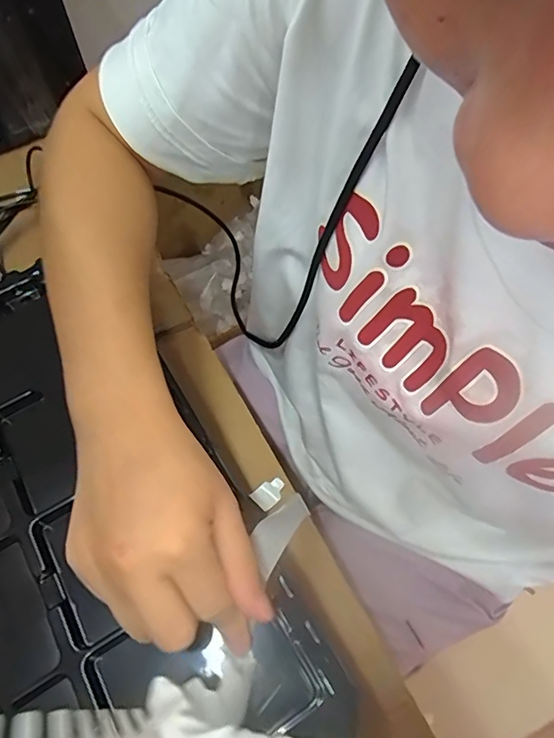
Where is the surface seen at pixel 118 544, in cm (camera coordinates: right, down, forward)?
(-7.1, 7.9, 23.4)

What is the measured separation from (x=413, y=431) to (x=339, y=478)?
5.23 inches

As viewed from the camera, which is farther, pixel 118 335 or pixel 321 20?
pixel 118 335

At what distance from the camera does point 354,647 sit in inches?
13.93

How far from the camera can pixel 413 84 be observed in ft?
0.77

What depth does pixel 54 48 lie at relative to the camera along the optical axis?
522mm

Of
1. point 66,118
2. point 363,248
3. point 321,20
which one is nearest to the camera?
point 321,20

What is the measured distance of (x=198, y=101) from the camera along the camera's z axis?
0.30 meters

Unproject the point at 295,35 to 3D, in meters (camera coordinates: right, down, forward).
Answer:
(0.009, -0.161, 0.251)

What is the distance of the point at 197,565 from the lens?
0.24 meters

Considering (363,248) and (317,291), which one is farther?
(317,291)

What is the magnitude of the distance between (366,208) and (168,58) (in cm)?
14.0

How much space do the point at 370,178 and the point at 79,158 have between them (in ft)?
0.59

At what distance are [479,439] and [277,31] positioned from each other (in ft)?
0.78

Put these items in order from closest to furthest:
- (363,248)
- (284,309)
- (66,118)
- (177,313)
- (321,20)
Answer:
(321,20) < (363,248) < (66,118) < (284,309) < (177,313)

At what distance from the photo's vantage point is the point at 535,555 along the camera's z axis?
0.42m

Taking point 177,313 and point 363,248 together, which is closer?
point 363,248

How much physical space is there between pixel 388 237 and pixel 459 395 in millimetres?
93

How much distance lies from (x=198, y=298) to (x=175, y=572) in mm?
856

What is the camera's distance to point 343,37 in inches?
9.70

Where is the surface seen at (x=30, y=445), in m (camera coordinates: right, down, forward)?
(-0.161, 0.050, 0.340)

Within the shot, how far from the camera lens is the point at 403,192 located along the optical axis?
262 mm

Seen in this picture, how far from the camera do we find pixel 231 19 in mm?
269
